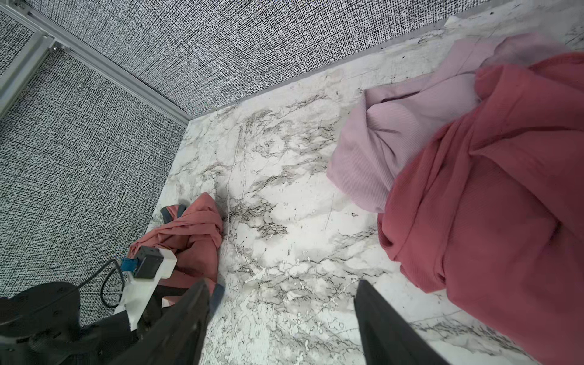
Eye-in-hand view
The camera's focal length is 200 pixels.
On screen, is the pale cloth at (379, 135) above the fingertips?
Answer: yes
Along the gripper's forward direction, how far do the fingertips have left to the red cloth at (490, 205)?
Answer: about 70mm
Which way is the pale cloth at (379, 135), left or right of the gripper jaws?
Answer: right
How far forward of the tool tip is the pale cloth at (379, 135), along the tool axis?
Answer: about 180mm
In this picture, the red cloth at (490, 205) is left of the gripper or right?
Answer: right
